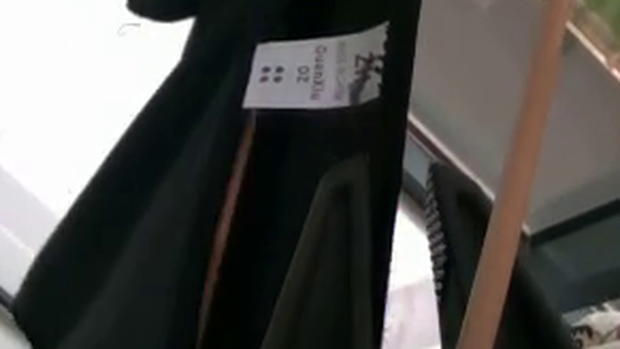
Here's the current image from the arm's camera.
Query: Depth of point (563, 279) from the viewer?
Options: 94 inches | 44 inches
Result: 44 inches
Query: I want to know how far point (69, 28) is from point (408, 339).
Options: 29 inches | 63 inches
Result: 29 inches
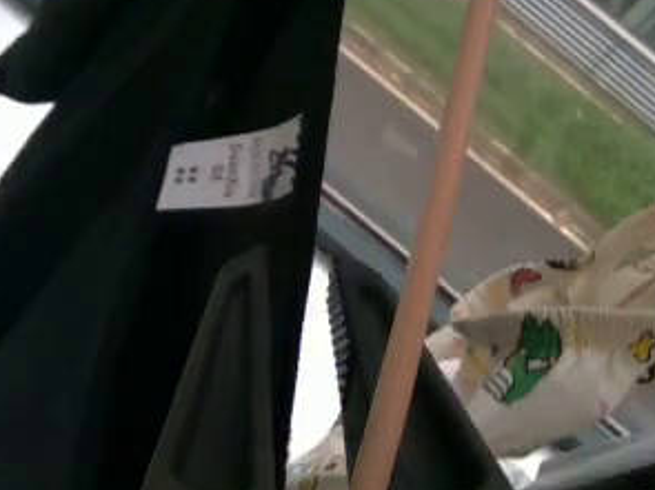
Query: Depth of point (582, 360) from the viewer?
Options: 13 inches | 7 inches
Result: 13 inches
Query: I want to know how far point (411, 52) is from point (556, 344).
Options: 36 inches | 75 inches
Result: 36 inches
